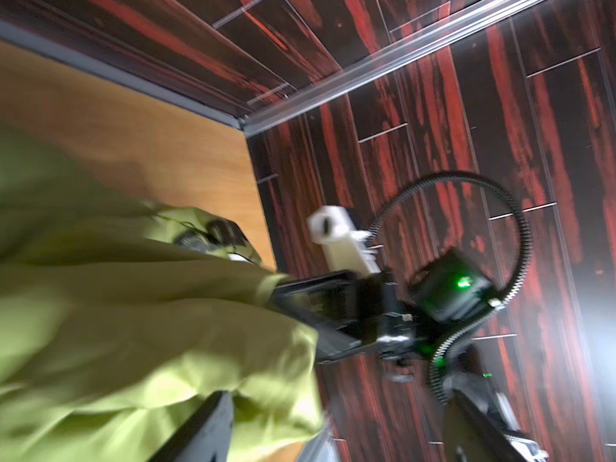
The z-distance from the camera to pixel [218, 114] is 27 inches.
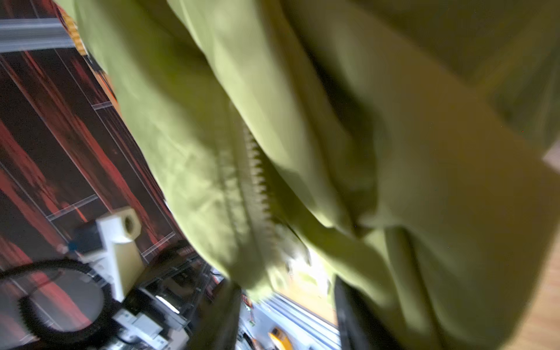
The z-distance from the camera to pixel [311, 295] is 11 inches.
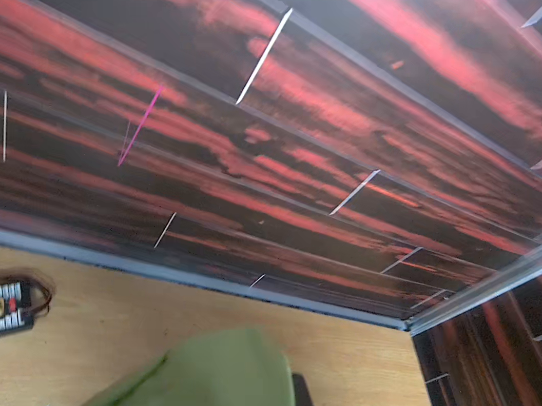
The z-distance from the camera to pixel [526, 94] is 17 inches.
